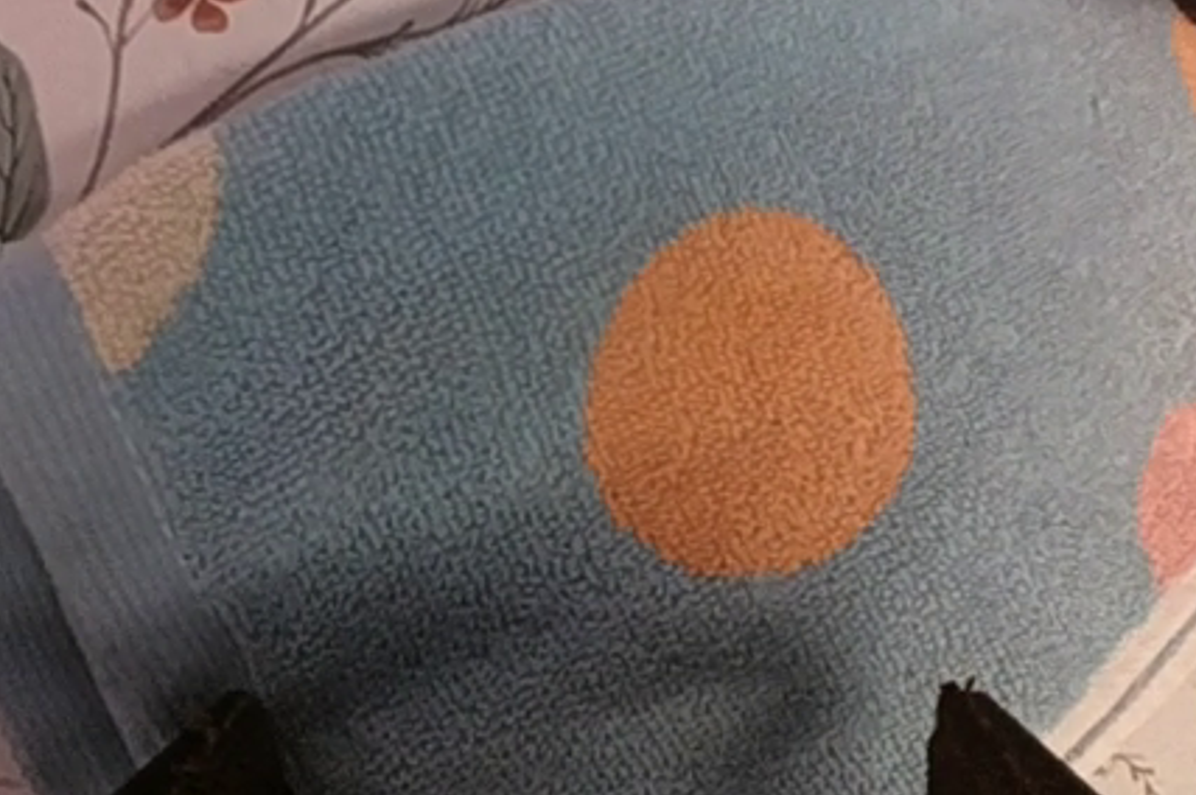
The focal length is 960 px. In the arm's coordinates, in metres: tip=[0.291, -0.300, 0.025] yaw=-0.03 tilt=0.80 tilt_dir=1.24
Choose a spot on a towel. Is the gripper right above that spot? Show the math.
Towel: at (788, 328)
Spot straight below the gripper: (589, 739)
Error right in the image ~ 0.026 m
Error up in the image ~ 0.050 m
Image right, in the arm's axes = (cos(yaw), sin(yaw)) = (cos(-0.03), sin(-0.03)) = (1.000, -0.030)
Image up, in the arm's axes = (-sin(yaw), cos(yaw)) = (0.030, 1.000)
Move = error right * image right + error up * image up = 0.026 * (1.000, -0.030) + 0.050 * (0.030, 1.000) = (0.028, 0.049) m
Target = tip + move = (0.291, -0.300) + (0.028, 0.049) = (0.319, -0.251) m
Length of the move = sqrt(0.028**2 + 0.049**2) = 0.056 m
Lined up (within 0.02 m)? 0.056 >= 0.02, so no
